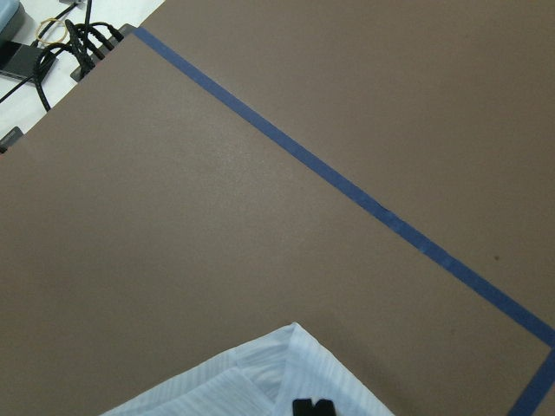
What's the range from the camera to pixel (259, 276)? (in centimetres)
I'd estimate 27.2 cm.

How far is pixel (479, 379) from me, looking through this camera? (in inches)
9.1 in from the camera.

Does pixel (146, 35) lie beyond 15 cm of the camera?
yes

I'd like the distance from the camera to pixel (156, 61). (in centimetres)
Close to 34.8 cm.

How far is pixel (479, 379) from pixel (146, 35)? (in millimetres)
Roughly 368 mm in a straight line.

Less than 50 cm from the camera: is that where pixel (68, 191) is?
yes

